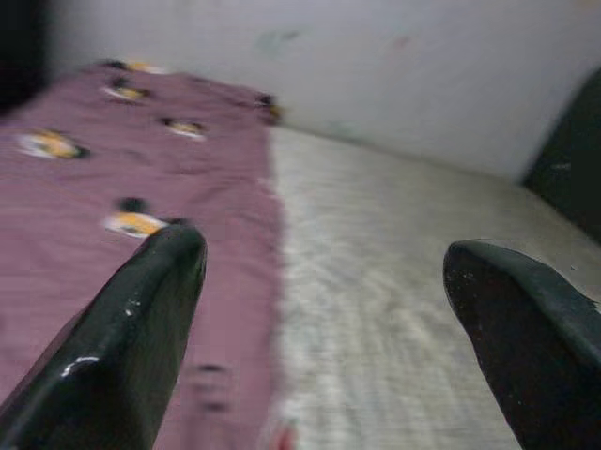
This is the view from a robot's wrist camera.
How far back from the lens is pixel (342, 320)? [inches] About 24.0 in.
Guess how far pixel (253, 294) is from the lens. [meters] Roughly 0.558 m from the viewpoint.
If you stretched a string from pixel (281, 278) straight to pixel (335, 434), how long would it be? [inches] Looks like 10.0 in.
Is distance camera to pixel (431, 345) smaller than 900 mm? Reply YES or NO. YES
